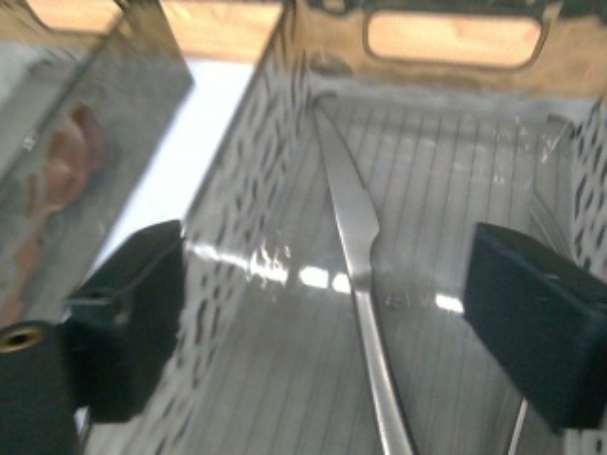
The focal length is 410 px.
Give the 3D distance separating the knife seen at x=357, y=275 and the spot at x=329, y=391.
5.6 cm
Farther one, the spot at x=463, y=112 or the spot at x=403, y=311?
the spot at x=463, y=112
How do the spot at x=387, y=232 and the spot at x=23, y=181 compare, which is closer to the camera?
the spot at x=23, y=181
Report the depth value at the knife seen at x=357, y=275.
20.4 cm
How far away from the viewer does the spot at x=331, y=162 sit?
23.8 cm
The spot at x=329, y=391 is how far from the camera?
18.1 cm
